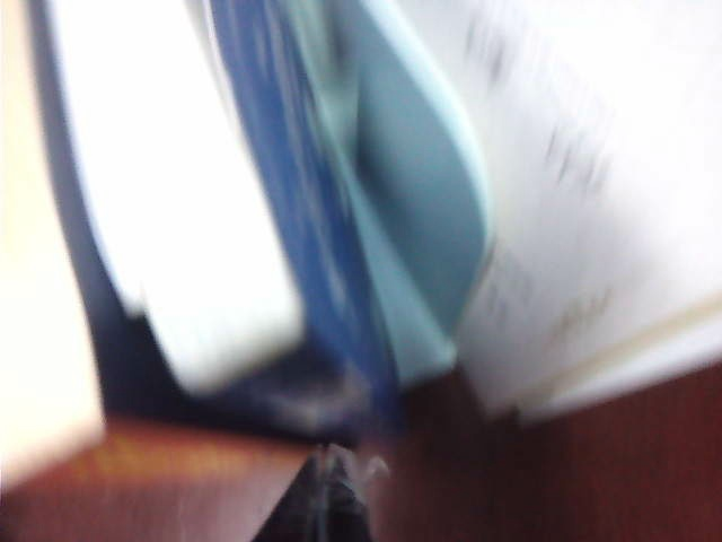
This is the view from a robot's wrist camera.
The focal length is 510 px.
In this image, the depth of pixel 499,431 is roughly 26.3 cm.
Relative to the camera, pixel 490,471 sits at a depth of 25.7 cm.
The camera is separated from pixel 494,505 by 25.2 cm.
In the real scene, pixel 494,505 and pixel 503,468 are separated by 1.8 cm, point to point.
